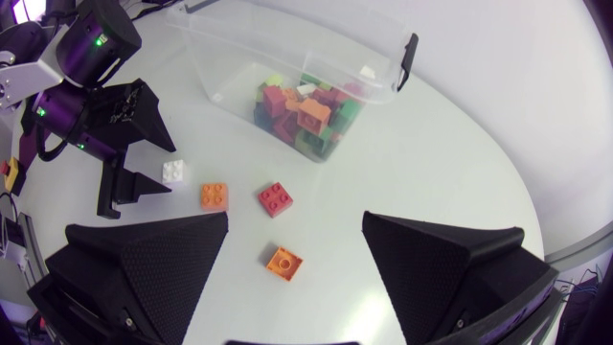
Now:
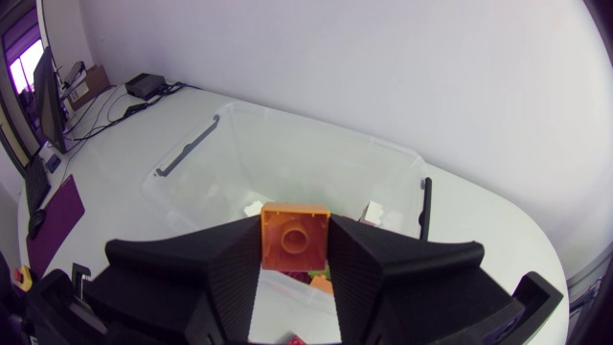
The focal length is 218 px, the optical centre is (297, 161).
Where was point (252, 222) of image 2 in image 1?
on the gripper
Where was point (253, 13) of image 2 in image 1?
out of view
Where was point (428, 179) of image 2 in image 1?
[414, 35]
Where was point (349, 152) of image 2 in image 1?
[349, 17]
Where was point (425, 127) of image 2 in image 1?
[423, 46]
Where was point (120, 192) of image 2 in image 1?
[126, 68]
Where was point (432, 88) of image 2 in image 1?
[432, 12]
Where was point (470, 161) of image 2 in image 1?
[463, 90]
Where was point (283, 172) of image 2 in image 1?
[289, 37]
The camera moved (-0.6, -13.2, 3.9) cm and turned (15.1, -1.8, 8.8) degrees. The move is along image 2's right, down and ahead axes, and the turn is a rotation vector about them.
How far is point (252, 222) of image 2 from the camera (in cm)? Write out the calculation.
Match in image 1: it moves with the camera, so can't triangulate
Estimated depth ≈ 8.3 cm
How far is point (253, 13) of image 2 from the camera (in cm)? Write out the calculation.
Match in image 1: out of view, so can't triangulate
Estimated depth ≈ 43.4 cm
